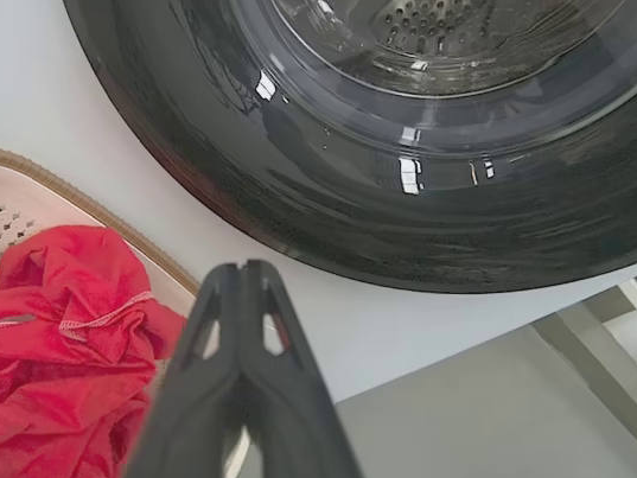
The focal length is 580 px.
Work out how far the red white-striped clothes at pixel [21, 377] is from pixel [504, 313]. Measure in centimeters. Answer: 36.0 centimetres
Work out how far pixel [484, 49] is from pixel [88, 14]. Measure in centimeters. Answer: 25.0 centimetres
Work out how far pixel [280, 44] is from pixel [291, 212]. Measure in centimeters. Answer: 11.6 centimetres
